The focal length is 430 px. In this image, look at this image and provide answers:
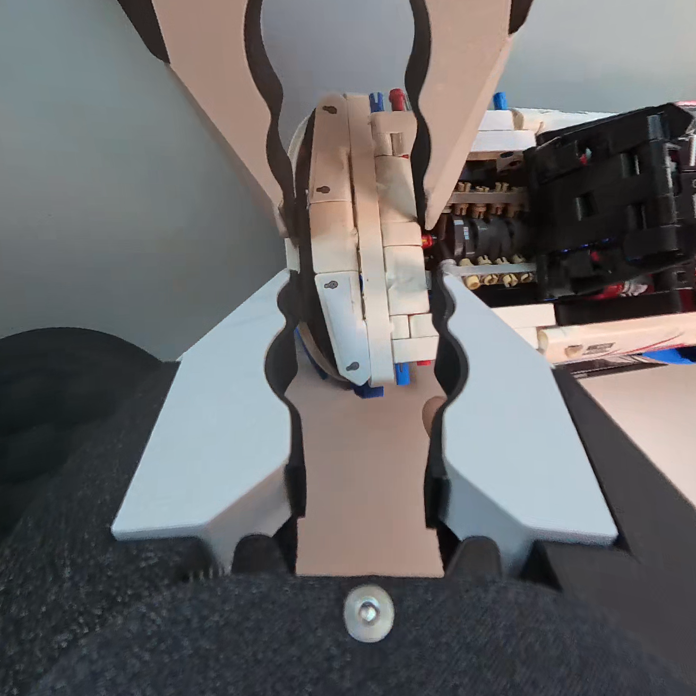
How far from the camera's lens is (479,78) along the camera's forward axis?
0.323ft

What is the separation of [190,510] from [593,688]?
0.179 feet

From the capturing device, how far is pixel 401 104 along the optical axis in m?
0.146

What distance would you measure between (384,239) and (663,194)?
0.085m

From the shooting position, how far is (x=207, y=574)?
6.8cm

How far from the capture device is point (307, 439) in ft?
0.605

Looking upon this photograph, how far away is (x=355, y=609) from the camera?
54mm

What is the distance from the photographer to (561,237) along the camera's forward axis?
14.5 centimetres

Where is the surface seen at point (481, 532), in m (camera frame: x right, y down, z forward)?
(0.022, 0.029, 0.071)

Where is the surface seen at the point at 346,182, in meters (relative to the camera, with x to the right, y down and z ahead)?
(0.000, -0.057, 0.141)

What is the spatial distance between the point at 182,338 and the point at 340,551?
10.9cm

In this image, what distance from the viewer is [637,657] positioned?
0.047 meters

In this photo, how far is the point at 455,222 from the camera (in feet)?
0.506

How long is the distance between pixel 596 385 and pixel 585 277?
0.091 meters

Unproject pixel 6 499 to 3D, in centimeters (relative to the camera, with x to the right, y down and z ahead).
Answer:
(-10.8, 4.7, 14.8)

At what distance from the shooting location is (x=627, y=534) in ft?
0.203
